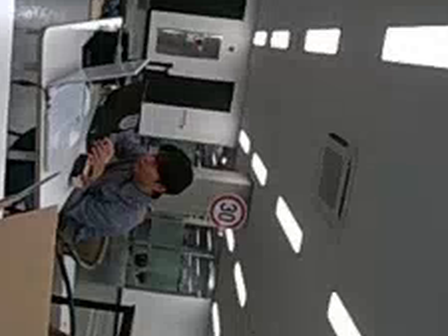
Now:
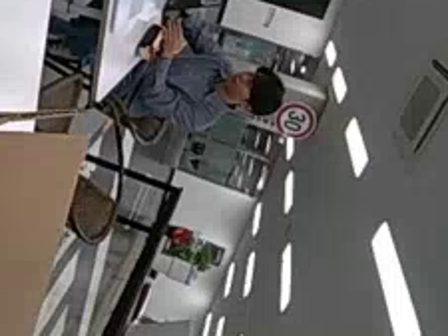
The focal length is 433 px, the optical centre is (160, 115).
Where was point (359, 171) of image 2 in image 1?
[297, 247]
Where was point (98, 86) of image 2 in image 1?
hidden
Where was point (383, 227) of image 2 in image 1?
[333, 298]
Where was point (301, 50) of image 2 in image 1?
[218, 143]
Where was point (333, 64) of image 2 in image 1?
[249, 151]
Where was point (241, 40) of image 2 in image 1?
[161, 144]
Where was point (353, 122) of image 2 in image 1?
[280, 200]
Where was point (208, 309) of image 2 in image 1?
out of view
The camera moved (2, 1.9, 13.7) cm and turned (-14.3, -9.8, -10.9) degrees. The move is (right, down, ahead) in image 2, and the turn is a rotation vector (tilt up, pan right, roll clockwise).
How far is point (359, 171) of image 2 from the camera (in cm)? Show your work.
Same point in image 1: (297, 247)
Lens distortion: small
Without the rotation = (297, 247) rotated by (14.3, 9.8, 10.9) degrees = (356, 171)
Parallax in x = 356 - 359 = -3 px, too small to triangulate
Depth by eye ≈ 485.2 cm
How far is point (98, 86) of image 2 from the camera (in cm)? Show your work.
Same point in image 1: hidden, so can't triangulate
Depth by eye ≈ 122.5 cm
